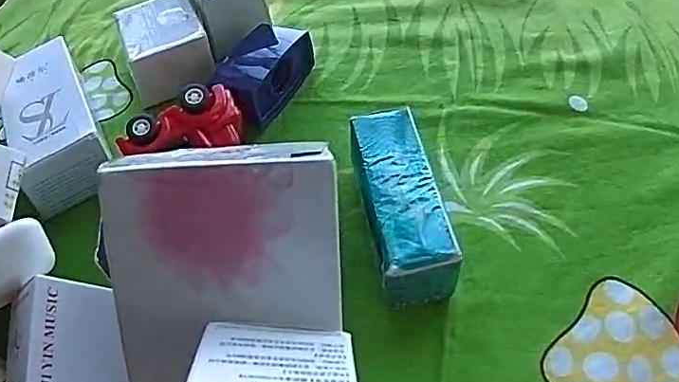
[request] relative to the printed white box at (48, 119), is the dark blue box at (269, 64) left or right in the picture?
[reply] right
[request] Quick one: the dark blue box at (269, 64) wider than 1.5 cm? True or false?
[reply] true
